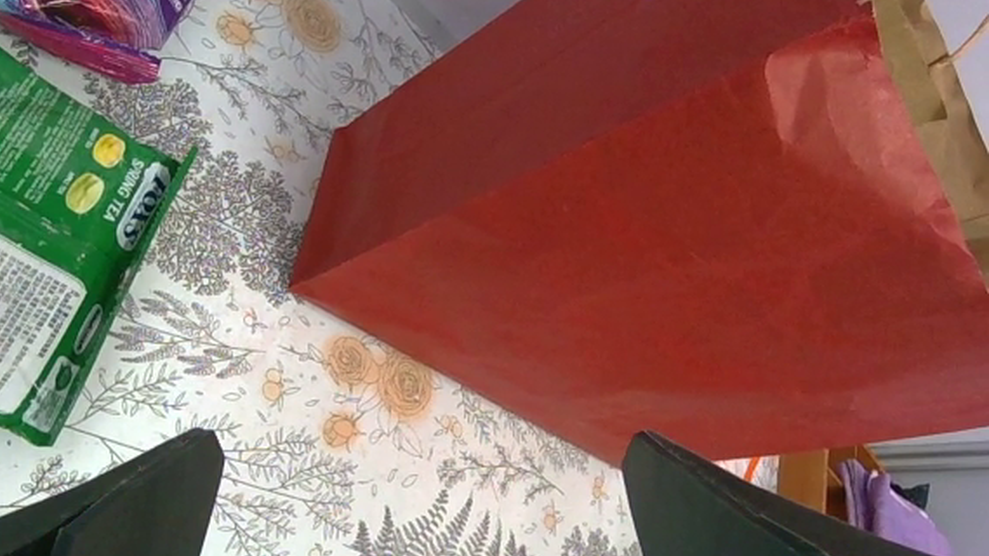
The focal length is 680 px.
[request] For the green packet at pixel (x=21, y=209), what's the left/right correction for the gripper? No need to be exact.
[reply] Best guess: 6 inches left.
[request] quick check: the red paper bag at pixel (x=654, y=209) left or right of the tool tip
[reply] For the red paper bag, it's right.
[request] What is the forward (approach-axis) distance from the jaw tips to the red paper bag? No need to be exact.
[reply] Still 4 inches.
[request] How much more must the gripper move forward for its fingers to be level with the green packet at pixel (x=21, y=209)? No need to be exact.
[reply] The green packet at pixel (x=21, y=209) is 5 inches ahead.
